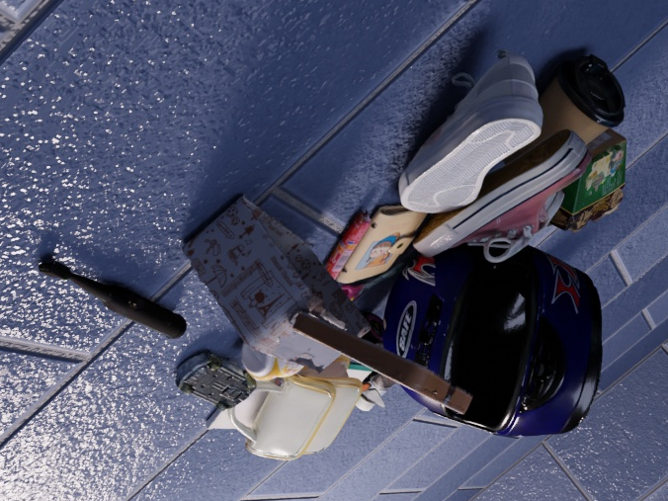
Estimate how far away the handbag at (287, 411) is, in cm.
118.9
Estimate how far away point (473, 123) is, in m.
0.879
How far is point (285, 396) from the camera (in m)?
1.228
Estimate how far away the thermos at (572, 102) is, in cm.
102.4
